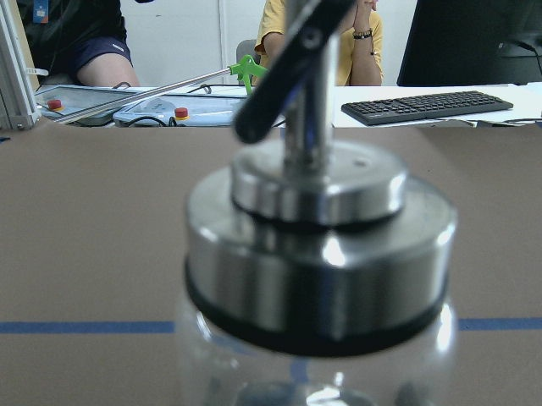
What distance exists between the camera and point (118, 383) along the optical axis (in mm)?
226

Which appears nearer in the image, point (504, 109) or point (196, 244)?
point (196, 244)

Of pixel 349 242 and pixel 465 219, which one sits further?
pixel 465 219

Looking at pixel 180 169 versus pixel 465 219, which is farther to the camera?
pixel 180 169

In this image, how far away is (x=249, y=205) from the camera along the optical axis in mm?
299

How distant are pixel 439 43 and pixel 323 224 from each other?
21.09 inches

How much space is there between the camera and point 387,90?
1.194m

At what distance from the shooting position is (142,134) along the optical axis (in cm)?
58.2

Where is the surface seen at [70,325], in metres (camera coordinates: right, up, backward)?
(-0.136, -0.083, -0.264)

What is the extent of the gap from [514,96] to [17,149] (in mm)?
1236

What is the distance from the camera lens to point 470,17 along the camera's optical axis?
25.38 inches

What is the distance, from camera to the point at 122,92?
106.5 cm

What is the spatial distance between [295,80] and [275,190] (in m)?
0.081

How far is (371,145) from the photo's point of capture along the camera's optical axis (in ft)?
1.773

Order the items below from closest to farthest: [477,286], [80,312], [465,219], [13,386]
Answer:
[13,386] < [80,312] < [477,286] < [465,219]

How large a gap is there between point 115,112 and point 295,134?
2.519 ft

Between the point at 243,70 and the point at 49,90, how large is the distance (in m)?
0.545

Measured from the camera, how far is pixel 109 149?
0.532 meters

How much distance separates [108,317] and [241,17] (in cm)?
231.3

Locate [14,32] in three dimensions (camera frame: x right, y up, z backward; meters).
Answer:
(-0.356, 0.235, -0.539)

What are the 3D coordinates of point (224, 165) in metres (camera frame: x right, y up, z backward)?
(-0.057, 0.044, -0.477)

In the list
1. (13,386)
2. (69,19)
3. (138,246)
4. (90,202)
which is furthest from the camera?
(69,19)

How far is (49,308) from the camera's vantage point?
0.278m
